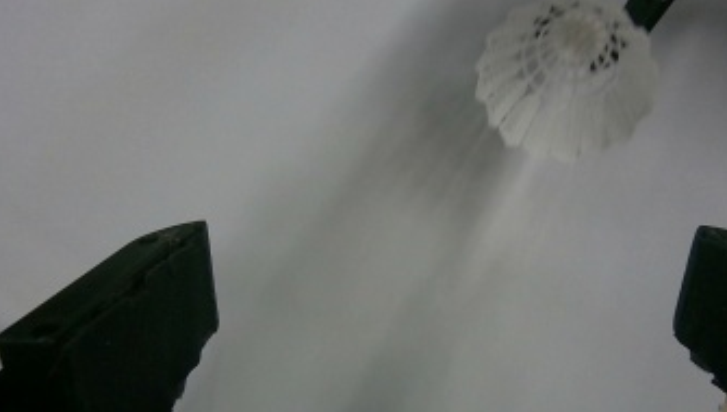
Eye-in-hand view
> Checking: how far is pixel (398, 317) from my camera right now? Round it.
23 cm.
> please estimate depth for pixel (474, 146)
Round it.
27 cm.
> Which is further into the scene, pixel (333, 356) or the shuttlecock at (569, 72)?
Pixel (333, 356).
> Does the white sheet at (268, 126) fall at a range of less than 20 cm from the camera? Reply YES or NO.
NO.
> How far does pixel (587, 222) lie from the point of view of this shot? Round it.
25 cm.
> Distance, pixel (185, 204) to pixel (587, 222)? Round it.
22 cm.
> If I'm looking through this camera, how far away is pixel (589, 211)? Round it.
25 cm.
